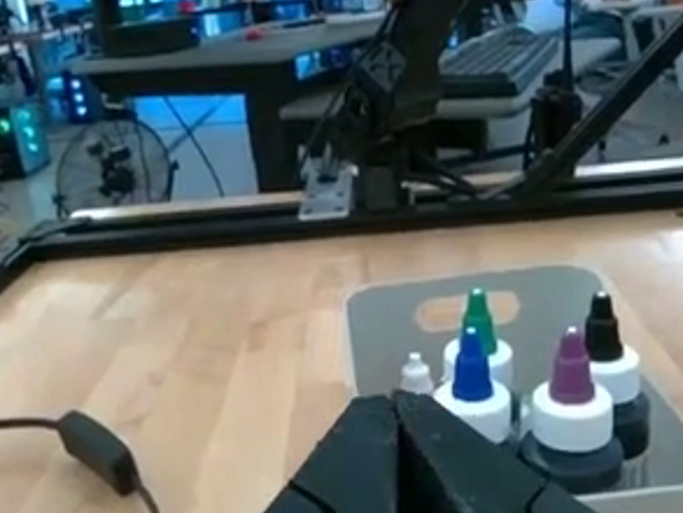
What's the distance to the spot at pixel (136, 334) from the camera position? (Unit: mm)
589 millimeters
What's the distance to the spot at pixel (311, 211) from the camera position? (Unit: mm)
778 millimeters
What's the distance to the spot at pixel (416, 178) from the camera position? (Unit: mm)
778 millimeters
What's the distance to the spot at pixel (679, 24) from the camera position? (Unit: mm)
697 millimeters
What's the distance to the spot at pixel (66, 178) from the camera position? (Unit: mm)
3358 millimeters
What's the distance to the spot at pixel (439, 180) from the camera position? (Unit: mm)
787 millimeters
